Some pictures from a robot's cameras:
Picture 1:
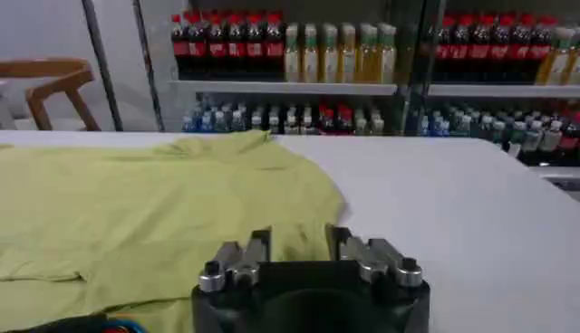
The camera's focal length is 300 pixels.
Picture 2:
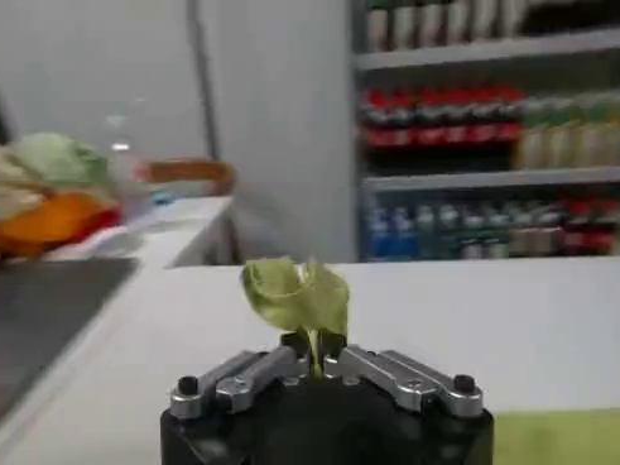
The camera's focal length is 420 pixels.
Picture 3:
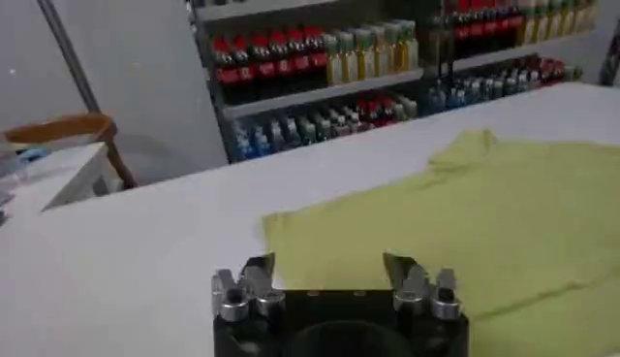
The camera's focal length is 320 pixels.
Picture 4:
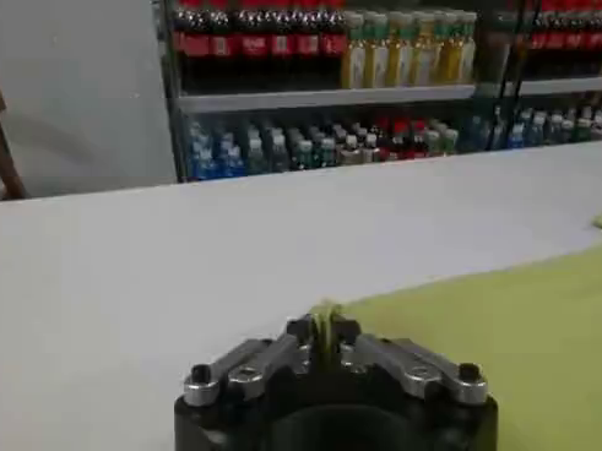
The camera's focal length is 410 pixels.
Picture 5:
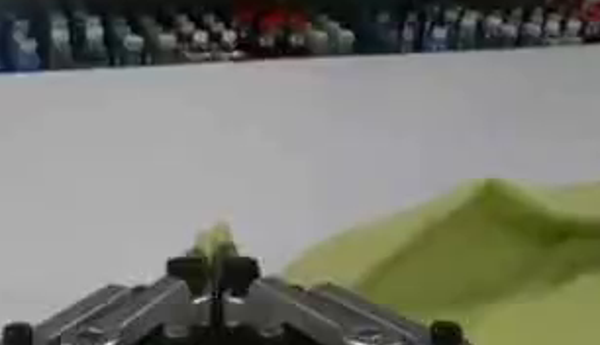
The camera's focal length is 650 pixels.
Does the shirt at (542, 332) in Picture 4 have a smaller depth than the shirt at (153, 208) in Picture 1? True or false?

true

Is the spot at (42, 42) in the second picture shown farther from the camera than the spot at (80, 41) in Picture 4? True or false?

true

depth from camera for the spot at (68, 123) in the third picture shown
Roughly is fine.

approximately 1.4 m

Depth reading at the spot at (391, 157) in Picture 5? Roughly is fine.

approximately 0.4 m

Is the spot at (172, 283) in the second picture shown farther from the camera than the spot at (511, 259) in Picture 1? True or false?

true

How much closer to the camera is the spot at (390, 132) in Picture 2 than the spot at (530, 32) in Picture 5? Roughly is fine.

0.5 m

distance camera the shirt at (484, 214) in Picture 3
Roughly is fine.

approximately 0.4 m

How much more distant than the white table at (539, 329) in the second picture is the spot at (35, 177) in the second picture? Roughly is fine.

approximately 0.3 m

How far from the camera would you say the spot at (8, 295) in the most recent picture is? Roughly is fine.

approximately 0.3 m

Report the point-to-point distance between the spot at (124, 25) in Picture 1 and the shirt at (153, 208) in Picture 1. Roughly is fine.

approximately 1.8 m

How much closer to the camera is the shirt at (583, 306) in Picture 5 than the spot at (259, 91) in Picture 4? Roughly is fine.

0.7 m

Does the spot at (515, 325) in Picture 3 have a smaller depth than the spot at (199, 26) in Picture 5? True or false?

true

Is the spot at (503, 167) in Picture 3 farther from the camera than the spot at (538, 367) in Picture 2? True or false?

true

